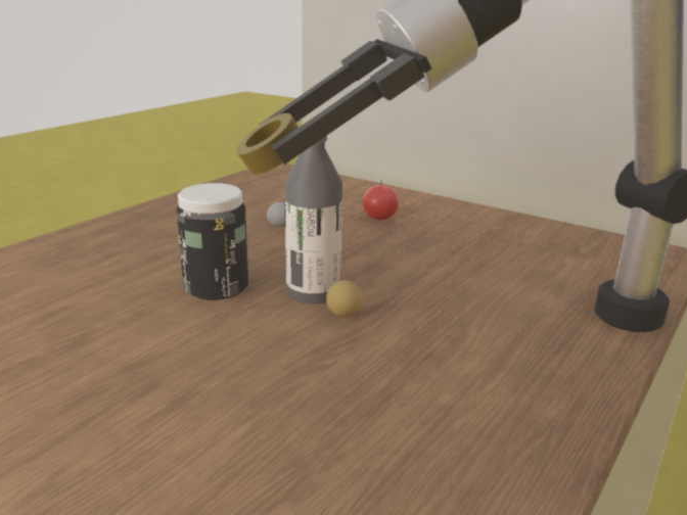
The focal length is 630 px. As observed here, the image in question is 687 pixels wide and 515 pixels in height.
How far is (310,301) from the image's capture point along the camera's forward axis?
766 mm

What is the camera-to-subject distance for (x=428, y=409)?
23.06 inches

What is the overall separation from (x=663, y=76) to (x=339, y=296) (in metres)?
0.388

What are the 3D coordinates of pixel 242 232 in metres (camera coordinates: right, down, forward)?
(-0.123, -0.031, 0.756)

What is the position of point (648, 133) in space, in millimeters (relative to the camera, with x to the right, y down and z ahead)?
(303, -124, 643)

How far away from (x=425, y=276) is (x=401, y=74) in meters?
0.456

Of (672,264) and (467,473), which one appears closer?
(467,473)

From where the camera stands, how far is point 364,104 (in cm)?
43.6

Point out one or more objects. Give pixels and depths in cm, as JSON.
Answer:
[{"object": "bottle", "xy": [313, 226], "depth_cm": 72.5}, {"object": "jar", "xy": [213, 241], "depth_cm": 73.1}, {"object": "ball", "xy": [345, 298], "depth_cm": 71.5}]

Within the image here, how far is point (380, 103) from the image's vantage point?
1.309m

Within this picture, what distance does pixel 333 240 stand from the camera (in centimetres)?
74.5

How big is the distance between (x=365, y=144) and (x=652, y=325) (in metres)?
0.776

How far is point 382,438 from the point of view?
545mm

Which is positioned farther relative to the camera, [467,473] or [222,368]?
[222,368]

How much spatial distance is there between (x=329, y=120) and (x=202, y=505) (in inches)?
11.84

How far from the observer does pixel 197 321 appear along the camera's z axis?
720 millimetres

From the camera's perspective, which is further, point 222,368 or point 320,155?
point 320,155

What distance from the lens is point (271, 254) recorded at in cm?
90.1
